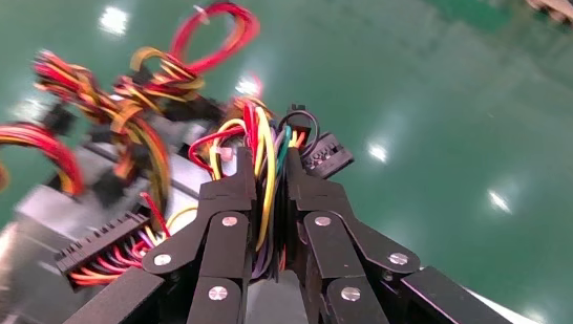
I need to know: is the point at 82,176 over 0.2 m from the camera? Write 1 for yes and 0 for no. 1
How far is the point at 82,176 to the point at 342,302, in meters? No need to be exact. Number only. 0.29
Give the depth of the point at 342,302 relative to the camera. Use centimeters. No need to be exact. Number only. 9
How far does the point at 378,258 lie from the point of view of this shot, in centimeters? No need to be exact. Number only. 10
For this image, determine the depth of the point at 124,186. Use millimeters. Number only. 337
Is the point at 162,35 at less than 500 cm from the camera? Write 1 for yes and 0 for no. 1
